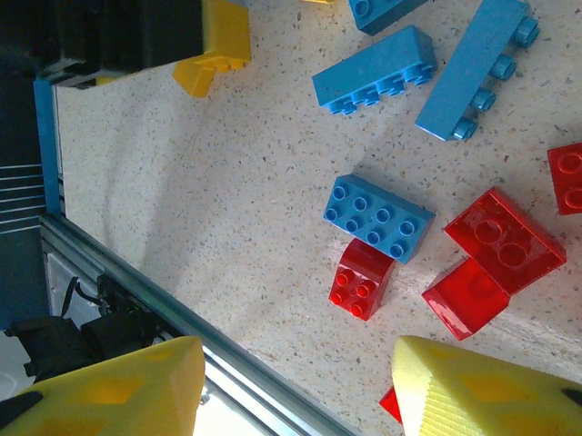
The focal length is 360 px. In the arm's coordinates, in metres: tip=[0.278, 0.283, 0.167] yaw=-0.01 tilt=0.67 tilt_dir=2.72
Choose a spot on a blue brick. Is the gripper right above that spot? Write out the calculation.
Blue brick: pixel (380, 218)
Spot straight below the gripper: (447, 234)
Offset right in the image ≈ -0.034 m
Offset up in the image ≈ 0.010 m
Image right, in the arm's axes = (cos(yaw), sin(yaw)) = (cos(-0.01), sin(-0.01)) = (1.000, -0.010)
Image up, in the arm's axes = (-sin(yaw), cos(yaw)) = (0.010, 1.000)
Move = offset right × image right + offset up × image up = -0.034 × (1.000, -0.010) + 0.010 × (0.010, 1.000) = (-0.034, 0.010) m
Goal = tip + move = (0.278, 0.283) + (-0.034, 0.010) = (0.244, 0.293) m
Distance to move = √((-0.034)² + 0.010²) = 0.035 m
Lined up (within 0.02 m)? 0.035 ≥ 0.02, so no
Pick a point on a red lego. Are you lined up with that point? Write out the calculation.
Red lego: pixel (565, 158)
Spot straight below the gripper: (447, 234)
Offset right in the image ≈ 0.053 m
Offset up in the image ≈ 0.047 m
Image right, in the arm's axes = (cos(yaw), sin(yaw)) = (cos(-0.01), sin(-0.01)) = (1.000, -0.010)
Image up, in the arm's axes = (-sin(yaw), cos(yaw)) = (0.010, 1.000)
Move = offset right × image right + offset up × image up = 0.053 × (1.000, -0.010) + 0.047 × (0.010, 1.000) = (0.053, 0.046) m
Goal = tip + move = (0.278, 0.283) + (0.053, 0.046) = (0.331, 0.329) m
Distance to move = √(0.053² + 0.046²) = 0.070 m
Lined up (within 0.02 m)? 0.070 ≥ 0.02, so no
